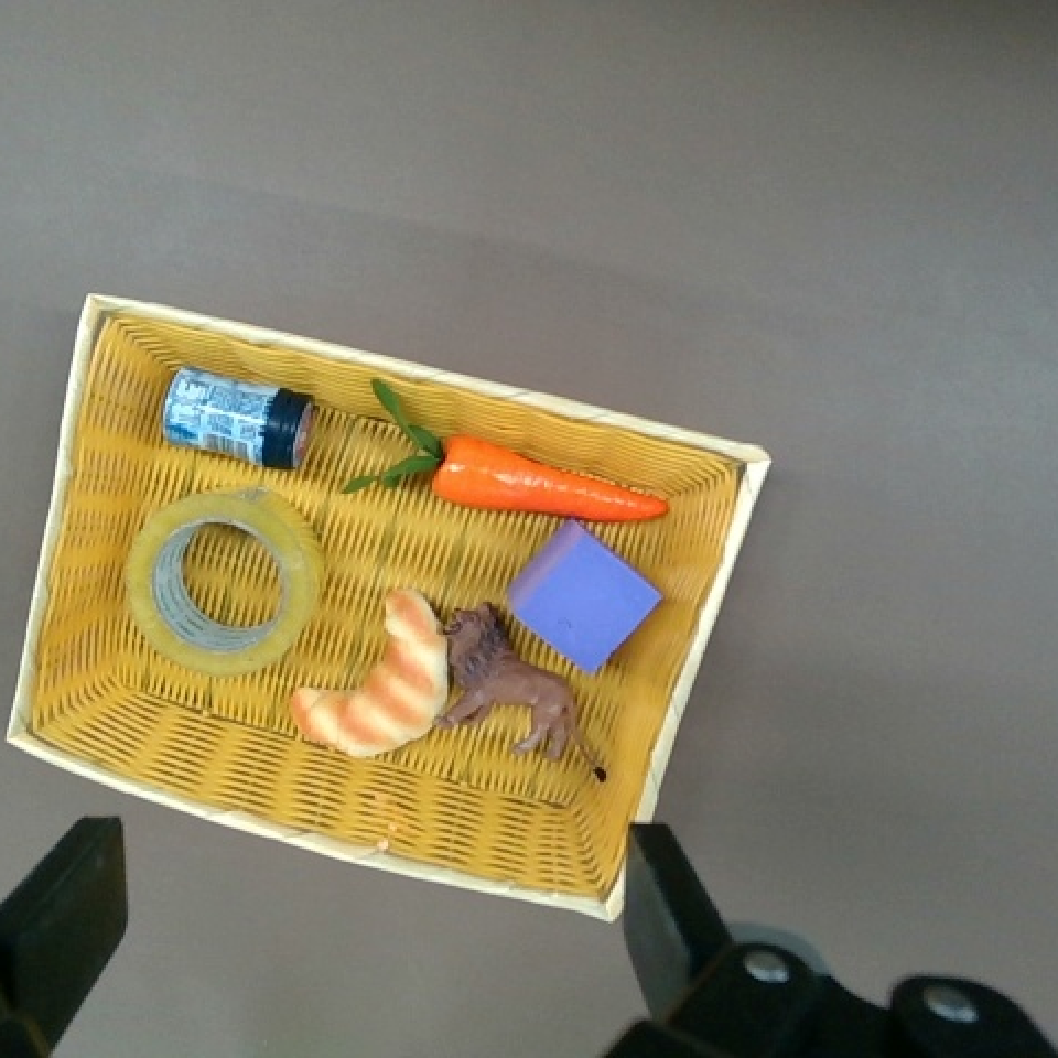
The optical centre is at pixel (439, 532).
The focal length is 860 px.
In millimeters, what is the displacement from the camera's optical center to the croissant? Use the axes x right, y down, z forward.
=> -48, 117, 526
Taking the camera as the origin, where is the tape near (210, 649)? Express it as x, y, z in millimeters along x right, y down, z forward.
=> -138, 71, 515
